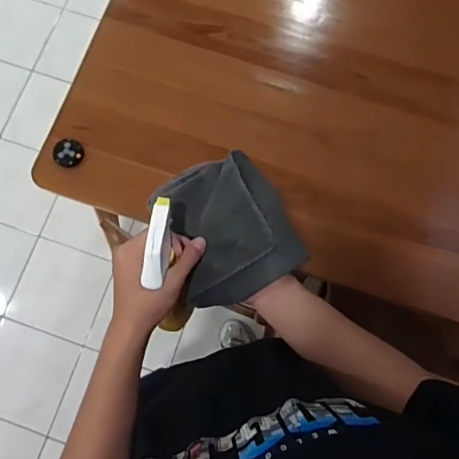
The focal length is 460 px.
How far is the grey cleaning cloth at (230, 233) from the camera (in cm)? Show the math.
Opposite edges: (189, 168), (252, 295)
Real size ≈ 17.5 cm
Apparent size = √((252 - 189)² + (295 - 168)²) = 142 px
Distance from the camera = focal length × real size / apparent size = 460 × 17.5 / 142 = 56.7 cm
